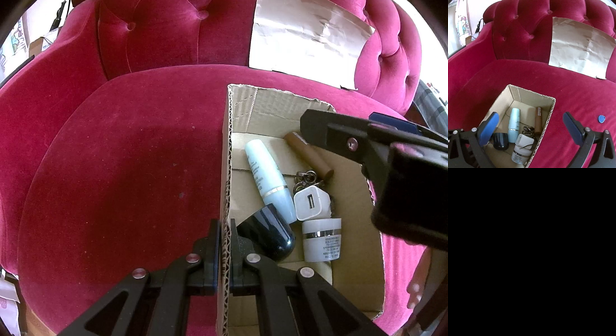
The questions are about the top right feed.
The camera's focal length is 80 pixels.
the pale blue bottle at (514,124) rearward offset from the dark blue cap at (500,141) (cm): 3.8
distance camera to the open cardboard box at (549,103) (cm): 17.4
depth at the white jar at (520,155) (cm): 10.7
the brown tube at (538,119) or the white USB charger at (524,140) in front: white USB charger
the spot at pixel (528,150) depth value (cm): 12.0
